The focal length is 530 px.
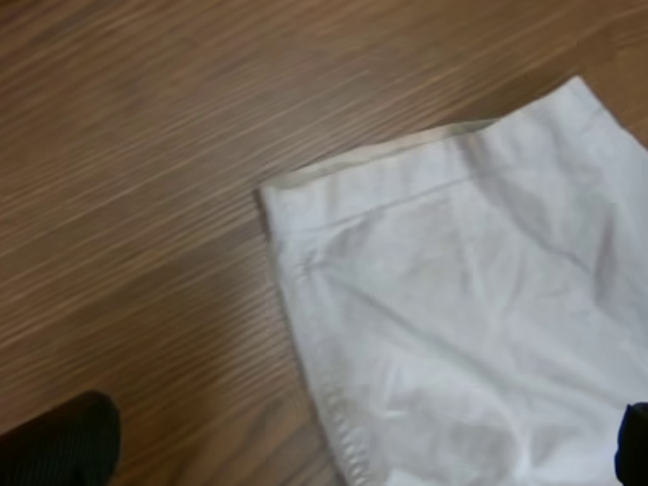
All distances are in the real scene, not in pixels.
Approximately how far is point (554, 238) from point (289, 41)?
0.20 metres

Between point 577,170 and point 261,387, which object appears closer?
point 261,387

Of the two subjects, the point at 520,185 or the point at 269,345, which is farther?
the point at 520,185

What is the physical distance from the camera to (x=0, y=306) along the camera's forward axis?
280mm

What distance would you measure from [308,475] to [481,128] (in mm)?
225

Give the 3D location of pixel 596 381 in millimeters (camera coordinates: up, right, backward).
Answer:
(-85, 167, -308)

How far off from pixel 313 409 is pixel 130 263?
0.12 m

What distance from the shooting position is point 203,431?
28.3 centimetres

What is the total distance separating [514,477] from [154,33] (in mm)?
327

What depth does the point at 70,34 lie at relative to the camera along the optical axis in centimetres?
29.8

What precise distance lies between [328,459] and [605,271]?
203mm

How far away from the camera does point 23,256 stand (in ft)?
0.93

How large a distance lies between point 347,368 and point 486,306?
3.55 inches

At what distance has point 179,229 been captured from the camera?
0.29m

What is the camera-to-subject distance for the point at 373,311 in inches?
11.78

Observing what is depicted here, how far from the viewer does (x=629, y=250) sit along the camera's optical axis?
0.32 m

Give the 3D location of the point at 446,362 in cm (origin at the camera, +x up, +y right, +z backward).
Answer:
(-6.9, 7.1, -30.0)

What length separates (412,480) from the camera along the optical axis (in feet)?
0.95

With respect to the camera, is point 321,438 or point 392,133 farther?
point 392,133

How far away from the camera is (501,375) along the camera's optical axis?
0.30m

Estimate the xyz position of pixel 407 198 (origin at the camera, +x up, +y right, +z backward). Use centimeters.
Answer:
(2.6, 5.0, -30.8)
